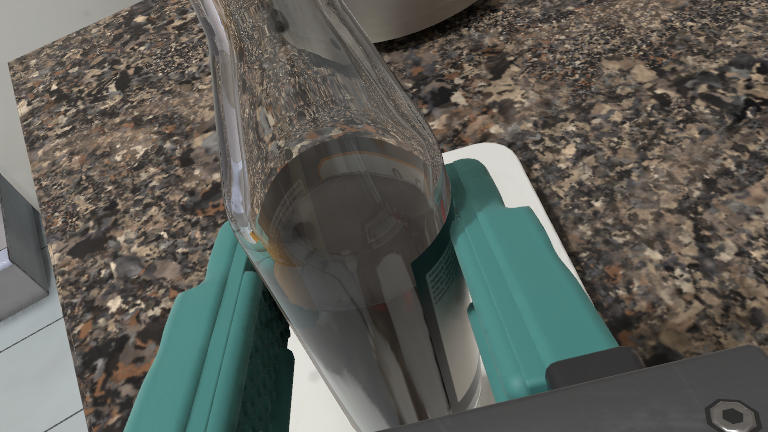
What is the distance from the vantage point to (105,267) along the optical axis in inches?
14.65

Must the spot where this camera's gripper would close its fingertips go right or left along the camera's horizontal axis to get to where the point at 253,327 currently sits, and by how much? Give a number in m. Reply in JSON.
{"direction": "left", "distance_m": 0.019}

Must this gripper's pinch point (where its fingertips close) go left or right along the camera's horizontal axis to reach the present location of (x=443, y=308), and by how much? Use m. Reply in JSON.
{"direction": "right", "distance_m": 0.019}

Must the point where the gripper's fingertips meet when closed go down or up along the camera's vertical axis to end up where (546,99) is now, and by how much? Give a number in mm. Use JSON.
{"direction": "up", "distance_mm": 82}

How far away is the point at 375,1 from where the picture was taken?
0.421 metres

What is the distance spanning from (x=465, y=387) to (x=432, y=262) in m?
0.058

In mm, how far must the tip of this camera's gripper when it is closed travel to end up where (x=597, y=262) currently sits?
189

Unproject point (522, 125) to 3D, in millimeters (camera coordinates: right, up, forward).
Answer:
(89, 58, 379)

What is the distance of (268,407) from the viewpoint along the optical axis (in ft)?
0.379

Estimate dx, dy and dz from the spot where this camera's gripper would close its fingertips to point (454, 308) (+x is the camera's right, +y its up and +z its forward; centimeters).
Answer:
(2.2, -1.7, -1.8)

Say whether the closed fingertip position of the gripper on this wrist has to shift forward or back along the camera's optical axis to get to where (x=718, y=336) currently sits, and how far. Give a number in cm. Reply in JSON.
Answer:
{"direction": "forward", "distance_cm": 11.1}

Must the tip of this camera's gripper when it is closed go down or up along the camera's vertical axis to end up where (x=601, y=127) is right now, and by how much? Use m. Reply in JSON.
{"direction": "up", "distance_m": 0.060}

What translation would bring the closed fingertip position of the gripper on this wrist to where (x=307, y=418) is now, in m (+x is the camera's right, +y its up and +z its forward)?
(-0.028, -0.085, 0.106)

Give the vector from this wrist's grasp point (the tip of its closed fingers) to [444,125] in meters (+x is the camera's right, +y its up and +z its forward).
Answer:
(0.046, 0.065, 0.241)

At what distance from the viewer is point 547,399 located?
64 millimetres

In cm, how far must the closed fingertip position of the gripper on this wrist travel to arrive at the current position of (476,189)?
3.7

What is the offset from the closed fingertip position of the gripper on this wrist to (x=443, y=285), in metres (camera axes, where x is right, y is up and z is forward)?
(0.018, -0.010, -0.027)

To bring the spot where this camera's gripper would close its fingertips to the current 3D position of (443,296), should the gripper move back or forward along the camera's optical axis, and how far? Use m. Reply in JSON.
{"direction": "back", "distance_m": 0.025}
